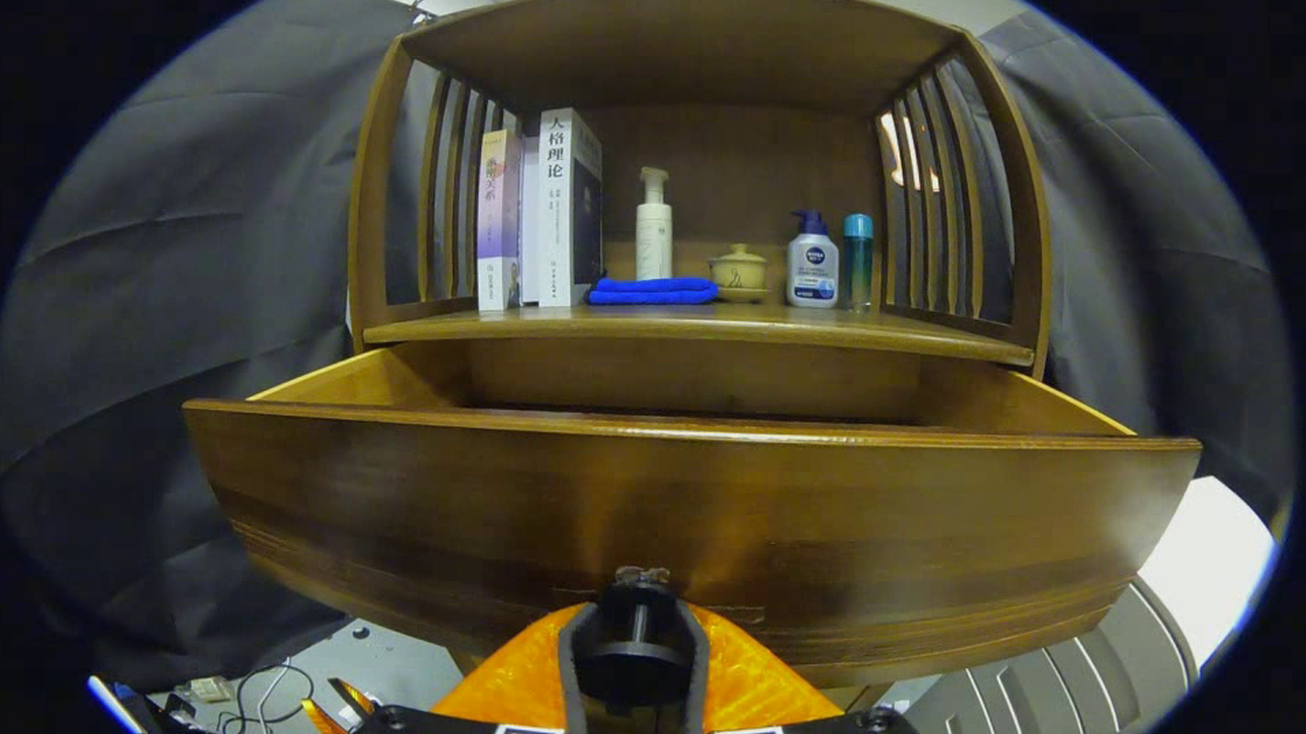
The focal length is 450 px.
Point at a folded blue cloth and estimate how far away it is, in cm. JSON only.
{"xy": [653, 290], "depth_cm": 44.4}
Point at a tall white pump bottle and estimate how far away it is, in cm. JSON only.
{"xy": [654, 226], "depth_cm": 46.6}
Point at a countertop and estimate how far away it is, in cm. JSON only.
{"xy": [704, 324], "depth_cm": 27.7}
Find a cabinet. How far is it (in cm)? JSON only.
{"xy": [376, 198], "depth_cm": 28.0}
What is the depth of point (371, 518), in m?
0.154
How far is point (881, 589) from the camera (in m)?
0.141
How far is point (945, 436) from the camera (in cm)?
12.2
